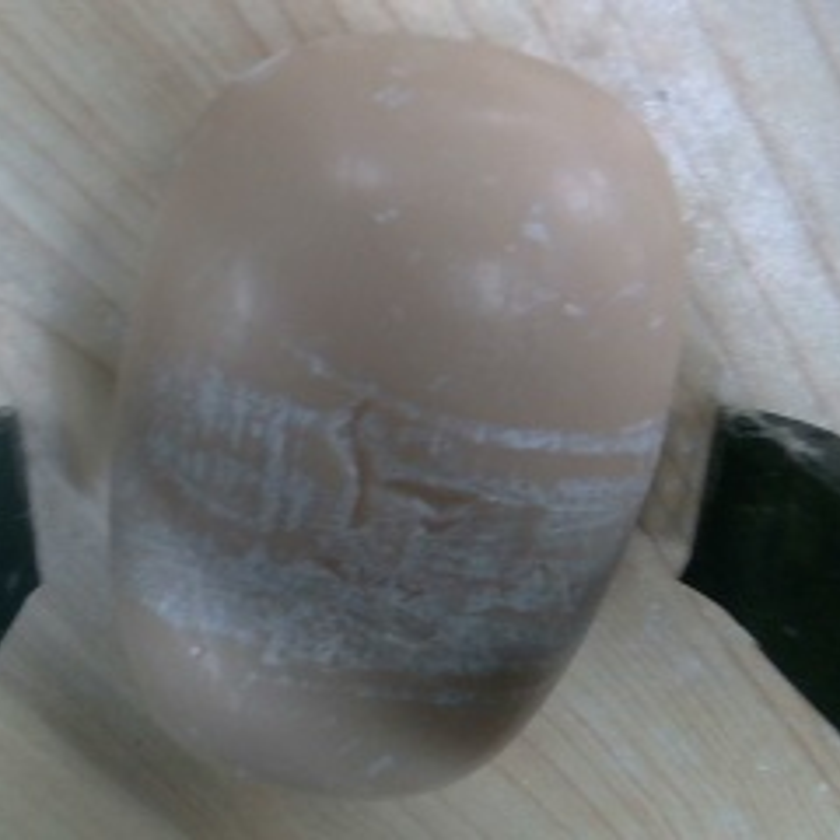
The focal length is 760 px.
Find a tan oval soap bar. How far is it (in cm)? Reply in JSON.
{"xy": [393, 400], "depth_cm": 6.6}
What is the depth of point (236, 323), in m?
0.07
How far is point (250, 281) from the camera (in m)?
0.07
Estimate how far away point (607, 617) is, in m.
0.11
